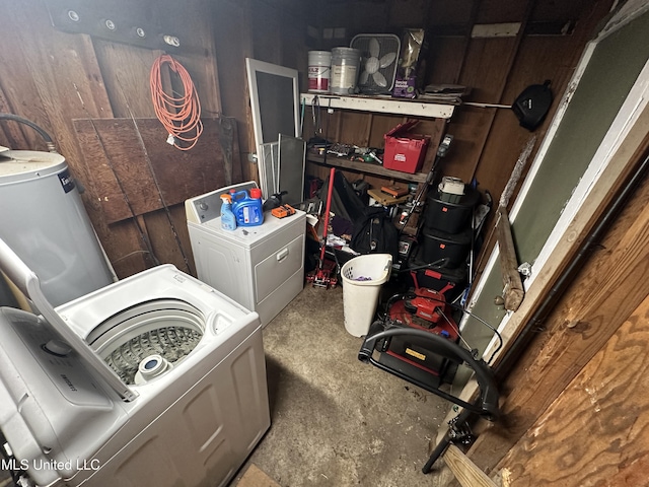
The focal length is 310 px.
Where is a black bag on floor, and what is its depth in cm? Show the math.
Pixel: (375, 233)
Opposite edges: (363, 212), (394, 259)
Size in pixels = √((394 − 363)² + (259 − 212)²) = 56 px
Actual size ≈ 46.4 cm
Distance from the camera = focal length × actual size ÷ size in pixels = 310 × 46.4 ÷ 56 = 256.9 cm
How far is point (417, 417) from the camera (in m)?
1.883
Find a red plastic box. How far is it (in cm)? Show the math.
Pixel: (405, 148)
Opposite edges: (402, 171), (411, 121)
Size in pixels = √((411 − 402)² + (171 − 121)²) = 51 px
Actual size ≈ 40.2 cm
Distance from the camera = focal length × actual size ÷ size in pixels = 310 × 40.2 ÷ 51 = 244.4 cm
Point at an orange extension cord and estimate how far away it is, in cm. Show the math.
Pixel: (176, 107)
Opposite edges: (160, 56), (191, 147)
Size in pixels = √((191 − 160)² + (147 − 56)²) = 96 px
Actual size ≈ 64.4 cm
Distance from the camera = focal length × actual size ÷ size in pixels = 310 × 64.4 ÷ 96 = 208.0 cm
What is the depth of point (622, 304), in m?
0.949
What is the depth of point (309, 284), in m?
2.869
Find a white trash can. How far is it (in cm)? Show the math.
Pixel: (363, 289)
Opposite edges: (351, 334), (372, 254)
Size in pixels = √((372 − 351)² + (334 − 254)²) = 83 px
Actual size ≈ 60.1 cm
Distance from the camera = focal length × actual size ÷ size in pixels = 310 × 60.1 ÷ 83 = 224.5 cm
